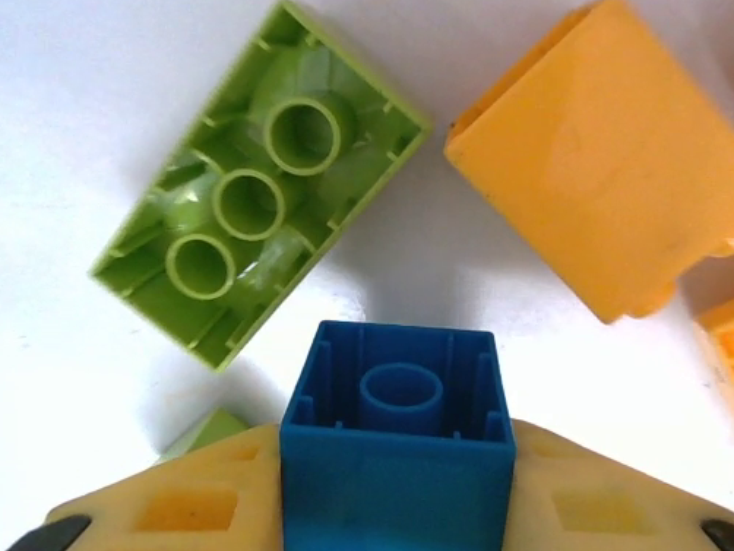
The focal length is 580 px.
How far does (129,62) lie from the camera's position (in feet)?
0.381

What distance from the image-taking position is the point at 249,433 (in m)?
0.089

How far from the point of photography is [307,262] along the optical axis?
0.332 ft

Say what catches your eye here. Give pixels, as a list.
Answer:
- blue lego (396, 433)

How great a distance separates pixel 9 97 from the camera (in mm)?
123

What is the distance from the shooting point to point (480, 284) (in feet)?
0.401

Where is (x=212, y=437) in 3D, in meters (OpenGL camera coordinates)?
(-0.035, -0.037, -0.132)

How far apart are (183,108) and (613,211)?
8.6 centimetres

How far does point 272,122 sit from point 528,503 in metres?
0.068

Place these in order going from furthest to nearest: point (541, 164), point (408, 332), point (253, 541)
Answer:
1. point (408, 332)
2. point (541, 164)
3. point (253, 541)

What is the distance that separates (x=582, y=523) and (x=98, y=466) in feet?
0.432

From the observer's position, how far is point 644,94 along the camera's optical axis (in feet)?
0.250

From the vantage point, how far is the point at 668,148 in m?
0.078

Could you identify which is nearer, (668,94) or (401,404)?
(668,94)

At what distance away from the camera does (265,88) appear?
0.327 ft

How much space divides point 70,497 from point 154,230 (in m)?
0.096

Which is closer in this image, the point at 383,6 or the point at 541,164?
the point at 541,164

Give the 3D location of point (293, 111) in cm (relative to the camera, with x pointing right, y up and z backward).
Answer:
(-1.3, 2.8, -9.9)
